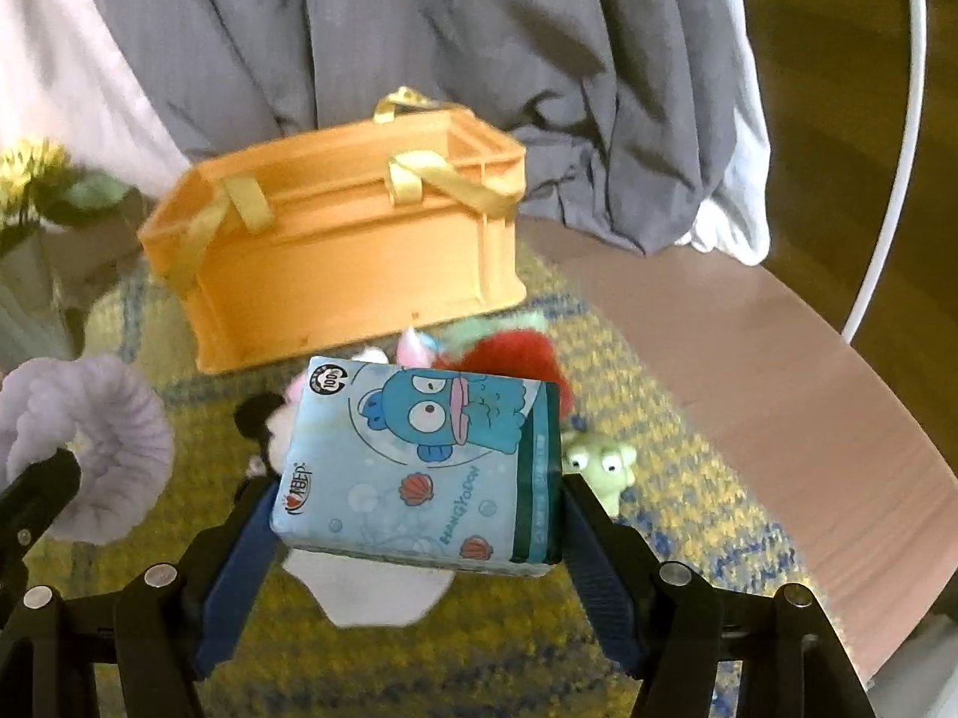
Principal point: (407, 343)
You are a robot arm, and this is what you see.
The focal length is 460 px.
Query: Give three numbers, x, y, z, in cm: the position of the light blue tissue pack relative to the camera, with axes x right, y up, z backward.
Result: (0.2, -2.5, -10.5)
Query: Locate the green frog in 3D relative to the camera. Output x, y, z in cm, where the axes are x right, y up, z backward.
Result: (9.7, -5.5, -21.9)
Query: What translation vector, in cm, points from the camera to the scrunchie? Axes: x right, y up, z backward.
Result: (-11.6, -2.8, -13.2)
